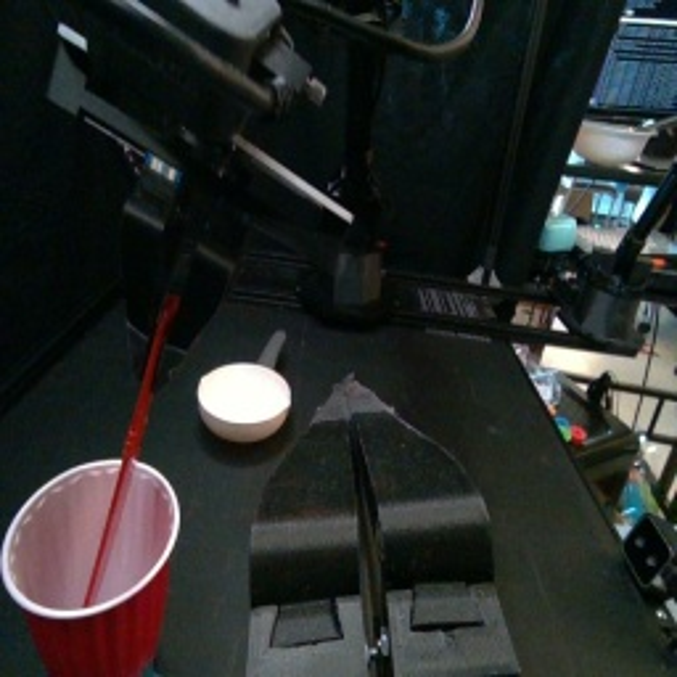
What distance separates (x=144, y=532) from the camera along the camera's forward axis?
290mm
